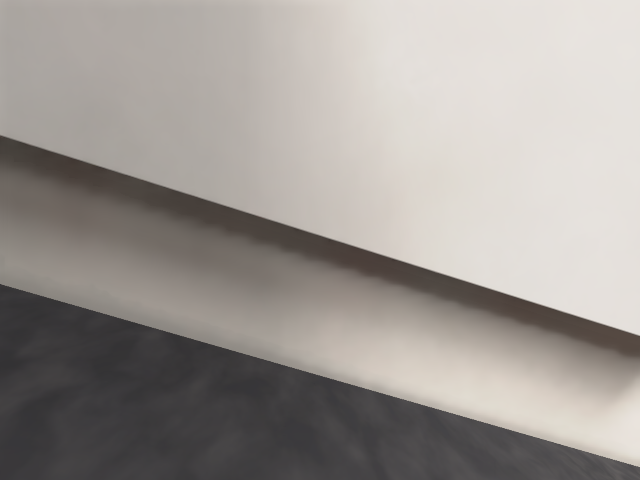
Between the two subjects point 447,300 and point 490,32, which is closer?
point 490,32

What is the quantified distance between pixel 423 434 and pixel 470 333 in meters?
0.150

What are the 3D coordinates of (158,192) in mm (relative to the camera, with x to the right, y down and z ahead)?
(-205, -60, 324)

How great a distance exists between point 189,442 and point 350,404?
6.46 inches

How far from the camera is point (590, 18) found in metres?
0.176

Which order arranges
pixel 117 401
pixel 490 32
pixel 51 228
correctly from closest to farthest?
1. pixel 490 32
2. pixel 117 401
3. pixel 51 228

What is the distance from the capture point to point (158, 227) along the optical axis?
0.334 metres

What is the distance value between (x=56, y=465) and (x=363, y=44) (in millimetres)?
349

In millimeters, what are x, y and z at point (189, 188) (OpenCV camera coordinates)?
(-104, -41, 204)

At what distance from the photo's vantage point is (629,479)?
1.016 feet

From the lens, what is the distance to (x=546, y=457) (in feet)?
0.992

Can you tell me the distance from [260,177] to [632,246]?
30.7cm

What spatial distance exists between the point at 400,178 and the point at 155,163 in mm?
193

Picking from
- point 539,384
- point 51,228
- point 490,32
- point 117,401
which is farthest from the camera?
point 539,384

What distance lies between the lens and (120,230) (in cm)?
33.5

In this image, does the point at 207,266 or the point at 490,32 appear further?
the point at 207,266

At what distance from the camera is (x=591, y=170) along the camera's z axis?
0.197 metres

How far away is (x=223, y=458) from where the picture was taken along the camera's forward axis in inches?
7.78

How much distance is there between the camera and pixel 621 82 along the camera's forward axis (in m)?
0.184

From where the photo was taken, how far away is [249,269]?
343 millimetres

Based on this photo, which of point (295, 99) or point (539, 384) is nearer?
point (295, 99)

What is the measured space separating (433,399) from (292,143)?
1.343ft

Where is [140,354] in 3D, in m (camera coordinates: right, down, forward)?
(-0.186, 0.119, 0.265)
